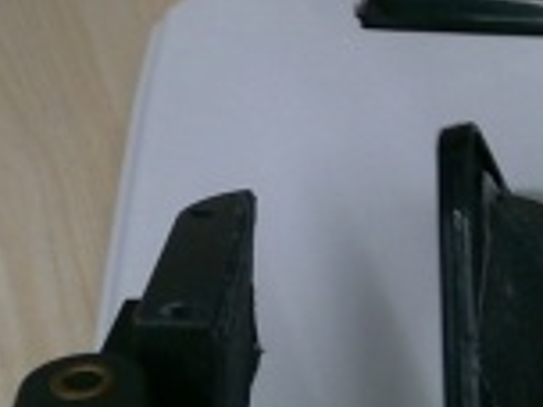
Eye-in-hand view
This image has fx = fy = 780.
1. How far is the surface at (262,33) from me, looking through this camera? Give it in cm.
19.6 cm
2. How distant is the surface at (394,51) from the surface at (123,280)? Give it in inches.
3.4 in
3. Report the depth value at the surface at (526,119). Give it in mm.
185 mm
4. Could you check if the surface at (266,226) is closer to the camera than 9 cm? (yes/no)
no
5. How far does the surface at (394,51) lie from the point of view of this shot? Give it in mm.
193 mm
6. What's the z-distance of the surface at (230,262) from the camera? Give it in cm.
8.9 cm
